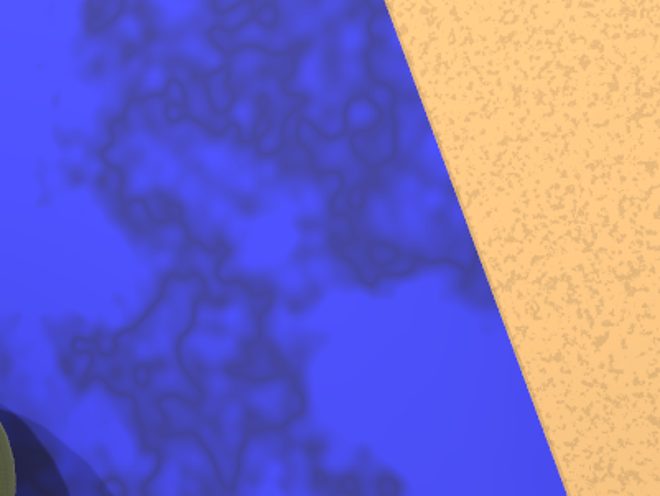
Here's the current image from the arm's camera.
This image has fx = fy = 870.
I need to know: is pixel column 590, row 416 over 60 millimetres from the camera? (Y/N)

Y.

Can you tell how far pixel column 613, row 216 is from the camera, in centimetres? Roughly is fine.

13 centimetres.

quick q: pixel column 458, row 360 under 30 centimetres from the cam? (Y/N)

Y.

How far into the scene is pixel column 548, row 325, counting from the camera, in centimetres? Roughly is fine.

14 centimetres.

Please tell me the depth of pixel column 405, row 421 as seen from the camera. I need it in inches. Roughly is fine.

7 inches.

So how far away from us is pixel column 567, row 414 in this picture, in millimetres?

135 millimetres.

